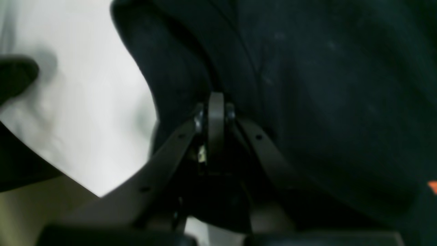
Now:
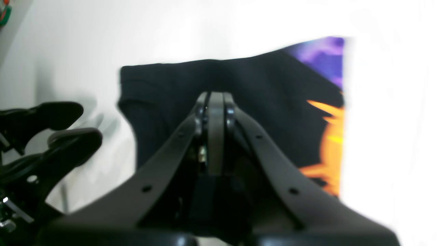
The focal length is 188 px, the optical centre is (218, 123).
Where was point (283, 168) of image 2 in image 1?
on the gripper
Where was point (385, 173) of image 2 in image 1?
out of view
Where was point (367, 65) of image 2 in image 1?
out of view
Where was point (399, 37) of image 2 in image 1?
out of view
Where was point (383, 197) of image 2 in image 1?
out of view
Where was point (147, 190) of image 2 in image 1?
on the gripper
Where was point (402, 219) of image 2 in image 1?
out of view
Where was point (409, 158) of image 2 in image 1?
out of view
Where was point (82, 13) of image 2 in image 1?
out of view
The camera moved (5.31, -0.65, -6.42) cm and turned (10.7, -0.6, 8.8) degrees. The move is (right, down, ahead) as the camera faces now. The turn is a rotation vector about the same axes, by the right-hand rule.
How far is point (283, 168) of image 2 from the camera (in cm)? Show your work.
In image 1: it moves with the camera, so can't triangulate
Depth by eye ≈ 6.7 cm
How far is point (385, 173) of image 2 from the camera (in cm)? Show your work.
In image 1: out of view, so can't triangulate
Depth by eye ≈ 15.8 cm
